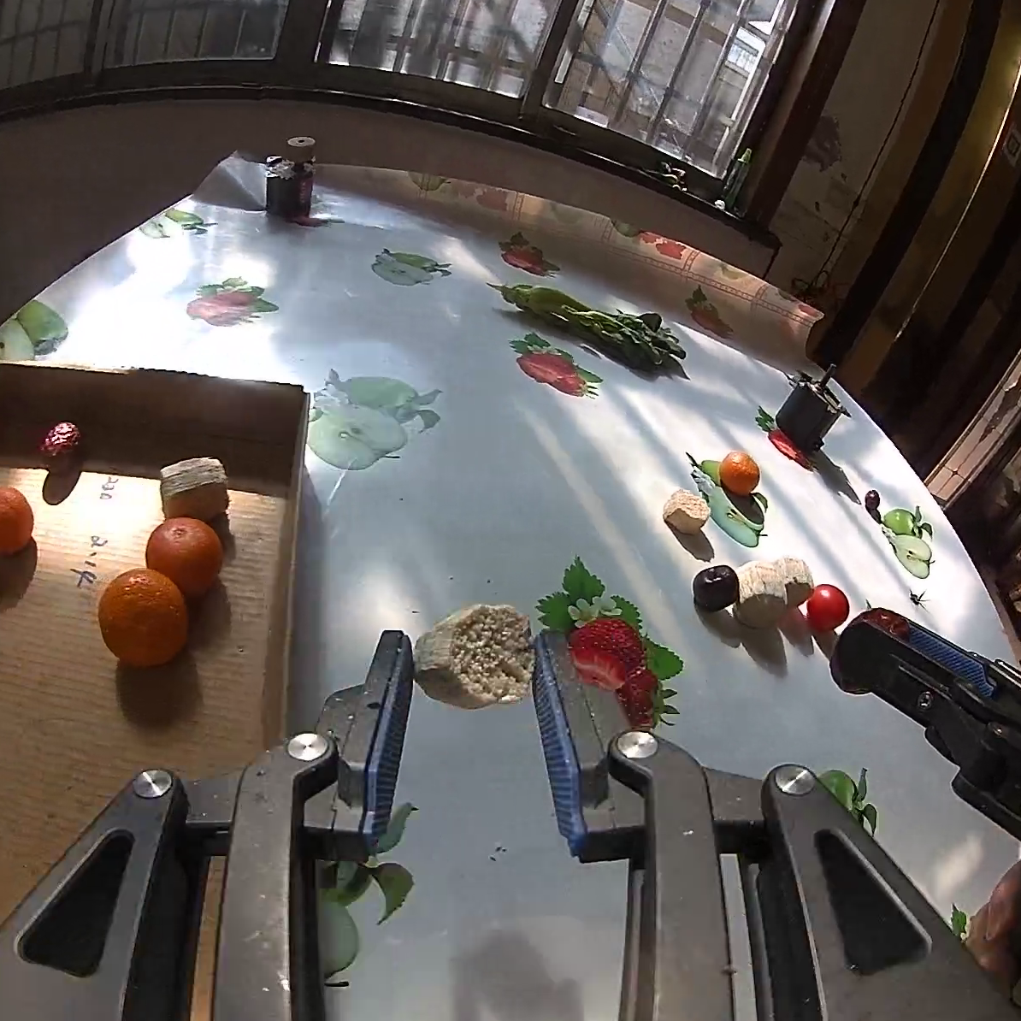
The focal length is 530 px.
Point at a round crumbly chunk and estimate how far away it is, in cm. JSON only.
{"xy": [472, 658], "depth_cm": 11.0}
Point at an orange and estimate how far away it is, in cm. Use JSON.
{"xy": [144, 619], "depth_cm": 15.4}
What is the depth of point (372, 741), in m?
0.08
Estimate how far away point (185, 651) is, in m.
0.18
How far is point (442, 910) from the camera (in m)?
0.14
